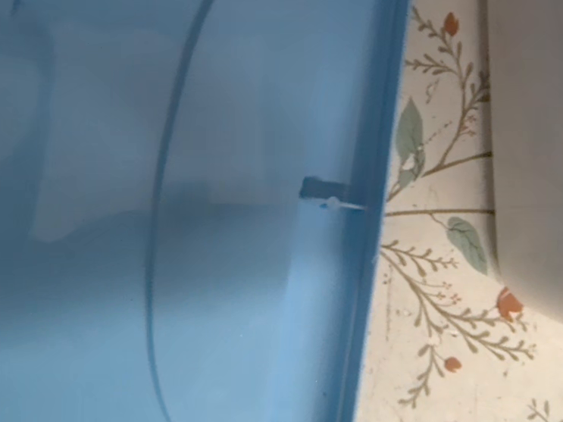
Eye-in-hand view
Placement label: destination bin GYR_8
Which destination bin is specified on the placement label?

GYR_8

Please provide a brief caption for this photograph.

Blue plastic surface beside a floral-patterned covering

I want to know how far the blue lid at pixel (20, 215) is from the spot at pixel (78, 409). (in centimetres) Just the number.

5.3

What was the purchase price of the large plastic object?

The price of the object cannot be determined from the photograph.

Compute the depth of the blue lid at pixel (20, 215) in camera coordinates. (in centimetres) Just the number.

15.3

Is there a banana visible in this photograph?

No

